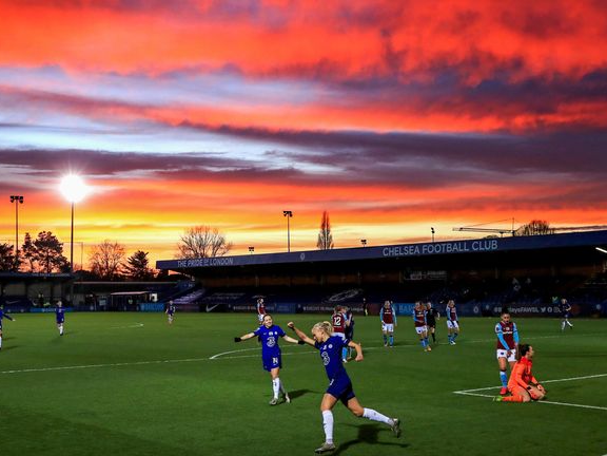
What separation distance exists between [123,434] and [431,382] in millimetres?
10415

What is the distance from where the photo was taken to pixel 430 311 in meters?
35.9

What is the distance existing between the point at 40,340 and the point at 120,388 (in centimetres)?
2307

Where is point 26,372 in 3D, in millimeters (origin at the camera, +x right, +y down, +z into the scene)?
(-9309, 4843, 25624)

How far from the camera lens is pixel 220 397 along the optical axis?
19365 mm

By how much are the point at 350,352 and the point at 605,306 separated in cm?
4218

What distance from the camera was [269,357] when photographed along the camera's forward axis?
18.7m

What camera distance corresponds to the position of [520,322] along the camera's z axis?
6075cm

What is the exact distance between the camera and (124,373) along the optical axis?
985 inches

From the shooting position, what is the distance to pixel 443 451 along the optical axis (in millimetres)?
12979

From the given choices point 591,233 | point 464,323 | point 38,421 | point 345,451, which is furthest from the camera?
point 591,233

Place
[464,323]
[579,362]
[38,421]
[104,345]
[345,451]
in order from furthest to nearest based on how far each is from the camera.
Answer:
[464,323] → [104,345] → [579,362] → [38,421] → [345,451]

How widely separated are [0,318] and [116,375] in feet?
45.3

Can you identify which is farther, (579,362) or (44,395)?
(579,362)

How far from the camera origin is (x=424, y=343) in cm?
3437

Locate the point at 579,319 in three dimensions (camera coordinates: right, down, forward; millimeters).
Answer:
(22702, 7520, 64218)

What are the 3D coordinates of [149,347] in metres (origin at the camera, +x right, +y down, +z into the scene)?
(-7.34, 5.68, 36.35)

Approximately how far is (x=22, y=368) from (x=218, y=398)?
425 inches

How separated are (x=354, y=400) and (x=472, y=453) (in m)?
2.11

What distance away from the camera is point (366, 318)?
73.3 m

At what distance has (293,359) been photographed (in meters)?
29.1

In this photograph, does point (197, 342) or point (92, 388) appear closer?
point (92, 388)

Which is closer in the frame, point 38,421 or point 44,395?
point 38,421
